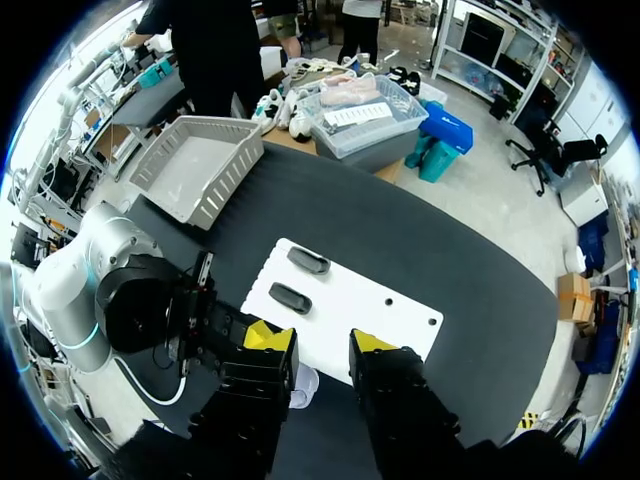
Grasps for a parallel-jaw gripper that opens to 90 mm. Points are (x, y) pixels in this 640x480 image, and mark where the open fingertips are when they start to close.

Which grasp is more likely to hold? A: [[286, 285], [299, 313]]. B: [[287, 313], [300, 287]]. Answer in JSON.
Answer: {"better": "B", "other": "too_narrow"}

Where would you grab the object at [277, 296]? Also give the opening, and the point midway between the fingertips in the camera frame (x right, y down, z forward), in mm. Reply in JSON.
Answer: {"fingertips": [[285, 313], [300, 285]], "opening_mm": 48, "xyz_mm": [-47, 72, 306]}

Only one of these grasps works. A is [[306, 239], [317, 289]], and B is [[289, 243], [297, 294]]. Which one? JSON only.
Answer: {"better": "A", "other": "slips"}

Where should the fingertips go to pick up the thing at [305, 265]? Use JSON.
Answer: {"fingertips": [[303, 277], [316, 250]]}

